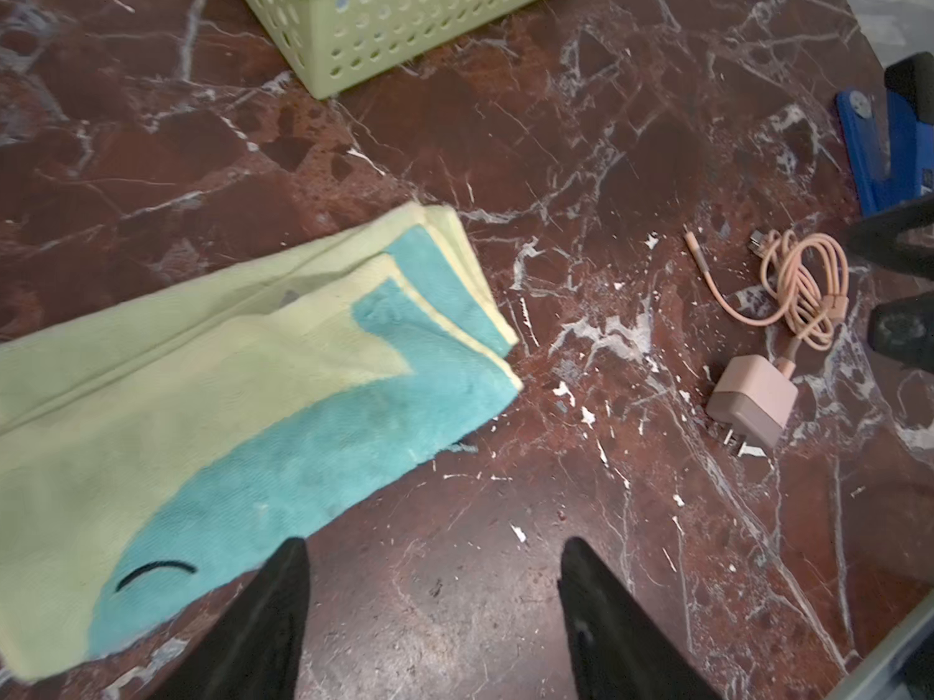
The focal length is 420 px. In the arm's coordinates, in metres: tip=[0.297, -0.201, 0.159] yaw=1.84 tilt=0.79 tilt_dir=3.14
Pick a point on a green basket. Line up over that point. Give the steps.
Green basket: at (349, 27)
Spot straight below the gripper: (362, 503)
Gap right in the picture ≈ -0.024 m
Gap up in the picture ≈ 0.238 m
Picture right, in the arm's axes = (cos(yaw), sin(yaw)) = (cos(1.84), sin(1.84)) = (-0.266, 0.964)
Picture up, in the arm's axes = (-sin(yaw), cos(yaw)) = (-0.964, -0.266)
Move = gap right * picture right + gap up * picture up = -0.024 * (-0.266, 0.964) + 0.238 * (-0.964, -0.266) = (-0.223, -0.086) m
Goal = tip + move = (0.297, -0.201) + (-0.223, -0.086) = (0.074, -0.287) m
Length of the move = sqrt((-0.223)^2 + (-0.086)^2) = 0.239 m
Lined up already (within 0.02 m)? 0.239 >= 0.02, so no
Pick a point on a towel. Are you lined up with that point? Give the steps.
Towel: at (199, 418)
Spot straight below the gripper: (362, 503)
Gap right in the picture ≈ -0.085 m
Gap up in the picture ≈ 0.041 m
Picture right, in the arm's axes = (cos(yaw), sin(yaw)) = (cos(1.84), sin(1.84)) = (-0.266, 0.964)
Picture up, in the arm's axes = (-sin(yaw), cos(yaw)) = (-0.964, -0.266)
Move = gap right * picture right + gap up * picture up = -0.085 * (-0.266, 0.964) + 0.041 * (-0.964, -0.266) = (-0.017, -0.093) m
Goal = tip + move = (0.297, -0.201) + (-0.017, -0.093) = (0.280, -0.294) m
Length of the move = sqrt((-0.017)^2 + (-0.093)^2) = 0.095 m
Lined up (within 0.02 m)? 0.095 >= 0.02, so no
